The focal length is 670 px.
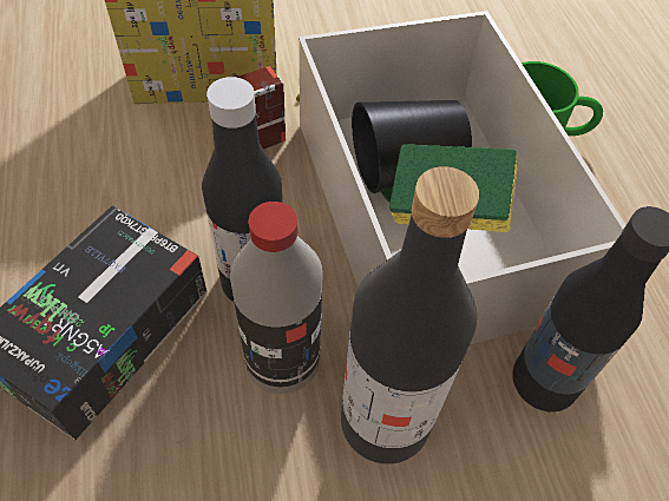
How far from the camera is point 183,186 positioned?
0.691 meters

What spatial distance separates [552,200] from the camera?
628mm

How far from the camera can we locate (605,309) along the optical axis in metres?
0.439

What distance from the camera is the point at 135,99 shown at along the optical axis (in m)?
0.747

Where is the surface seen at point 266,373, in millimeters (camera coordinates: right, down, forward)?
(-53, 97, 540)

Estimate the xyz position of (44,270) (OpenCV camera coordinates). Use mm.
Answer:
(-231, 16, 559)

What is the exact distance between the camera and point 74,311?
0.539 metres

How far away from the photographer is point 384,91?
0.730 meters

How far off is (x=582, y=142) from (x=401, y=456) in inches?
16.81

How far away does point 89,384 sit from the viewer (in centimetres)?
52.2

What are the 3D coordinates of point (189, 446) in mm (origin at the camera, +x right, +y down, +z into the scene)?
(-114, 155, 546)

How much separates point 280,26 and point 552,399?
1.819ft

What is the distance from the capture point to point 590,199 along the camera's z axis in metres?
0.565

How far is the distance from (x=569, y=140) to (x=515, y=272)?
0.155 meters

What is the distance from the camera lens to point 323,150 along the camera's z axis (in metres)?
0.647
